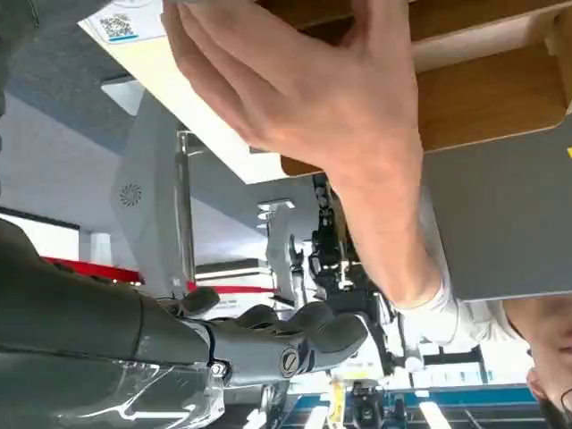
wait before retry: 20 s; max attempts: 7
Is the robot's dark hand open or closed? It's hard to tell from this view.
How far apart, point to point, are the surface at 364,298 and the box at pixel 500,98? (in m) Close to 1.97 m.
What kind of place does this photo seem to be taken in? It looks like a large indoor workspace or lab with robotic equipment, seen upside down.
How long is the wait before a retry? 20 s
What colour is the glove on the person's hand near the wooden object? There's no glove; the hand is bare.
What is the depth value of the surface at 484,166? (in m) I'd say 0.44 m.
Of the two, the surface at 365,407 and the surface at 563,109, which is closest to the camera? The surface at 563,109 is closer to the camera.
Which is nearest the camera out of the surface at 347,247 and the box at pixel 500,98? The box at pixel 500,98, by the look of it.
